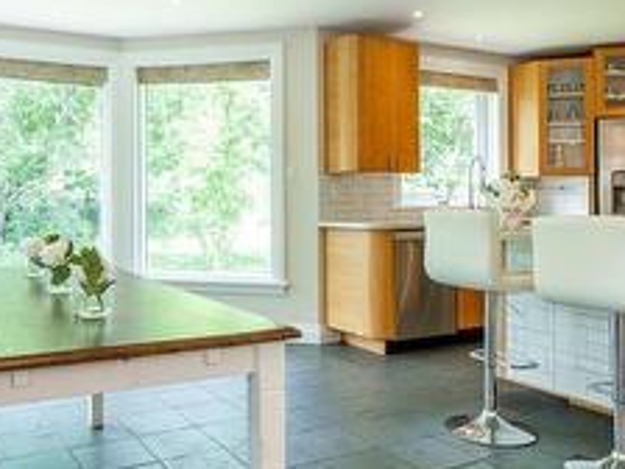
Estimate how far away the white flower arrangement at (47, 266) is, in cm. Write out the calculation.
Opposite edges: (52, 232), (53, 292)
Actual size ≈ 20.4 cm
Apparent size = √((53 - 52)² + (292 - 232)²) = 60 px
Focal length ≈ 670 px
Distance from the camera = focal length · actual size / apparent size = 670 · 20.4 / 60 = 227.8 cm
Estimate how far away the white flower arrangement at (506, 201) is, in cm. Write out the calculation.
Opposite edges: (509, 173), (509, 230)
Actual size ≈ 28.9 cm
Apparent size = 230 - 173 = 57 px
Distance from the camera = focal length · actual size / apparent size = 670 · 28.9 / 57 = 339.7 cm
